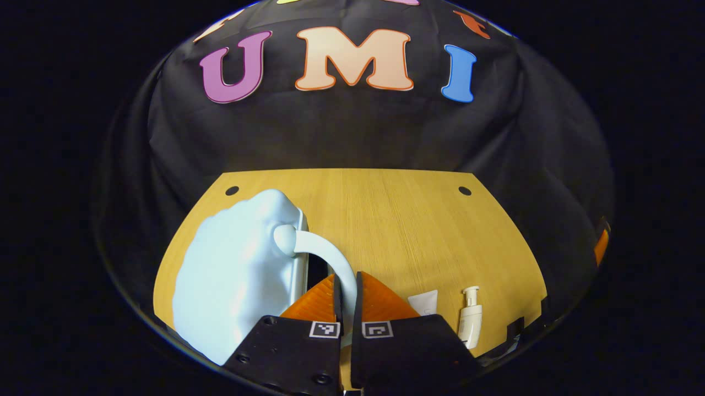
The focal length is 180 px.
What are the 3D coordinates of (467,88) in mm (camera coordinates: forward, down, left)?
(389, -448, -407)

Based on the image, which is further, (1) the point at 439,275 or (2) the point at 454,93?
(2) the point at 454,93

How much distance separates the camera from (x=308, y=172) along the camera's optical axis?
24.66 inches

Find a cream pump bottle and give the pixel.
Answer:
(471,319)

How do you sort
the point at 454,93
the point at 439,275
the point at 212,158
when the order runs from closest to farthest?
the point at 439,275 < the point at 454,93 < the point at 212,158

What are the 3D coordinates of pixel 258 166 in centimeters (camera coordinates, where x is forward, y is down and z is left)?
(61.6, -15.2, 36.9)

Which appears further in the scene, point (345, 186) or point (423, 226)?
point (345, 186)

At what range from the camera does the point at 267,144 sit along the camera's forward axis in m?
0.548

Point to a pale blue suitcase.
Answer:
(237,275)

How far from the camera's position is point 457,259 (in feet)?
1.120

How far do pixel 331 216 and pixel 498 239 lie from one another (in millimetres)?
499

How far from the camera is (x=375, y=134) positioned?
1.772 feet

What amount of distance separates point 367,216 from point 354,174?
0.225 metres

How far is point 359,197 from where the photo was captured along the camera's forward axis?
20.54 inches

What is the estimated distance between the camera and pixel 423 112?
1.560 feet

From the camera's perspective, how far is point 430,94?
0.424 metres

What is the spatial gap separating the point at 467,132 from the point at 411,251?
1.815 ft

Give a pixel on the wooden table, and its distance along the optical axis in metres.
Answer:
[385,220], 0.447 metres

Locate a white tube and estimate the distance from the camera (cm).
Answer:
[424,302], 24.8 cm

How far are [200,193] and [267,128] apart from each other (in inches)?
23.68

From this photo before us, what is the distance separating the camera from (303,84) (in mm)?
394
